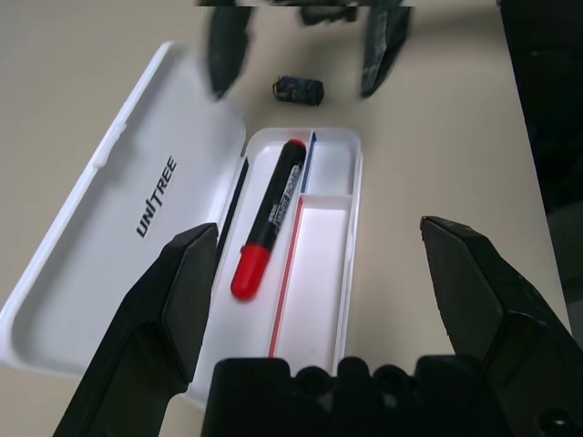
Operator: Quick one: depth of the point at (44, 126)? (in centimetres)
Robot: 34.6 cm
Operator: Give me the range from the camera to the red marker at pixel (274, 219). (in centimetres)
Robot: 23.6 cm
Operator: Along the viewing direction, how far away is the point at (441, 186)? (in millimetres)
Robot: 245 mm
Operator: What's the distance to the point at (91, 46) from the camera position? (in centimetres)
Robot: 41.9 cm
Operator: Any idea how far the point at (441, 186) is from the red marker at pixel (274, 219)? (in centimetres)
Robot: 11.6 cm
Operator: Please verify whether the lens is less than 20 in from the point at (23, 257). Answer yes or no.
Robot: Yes
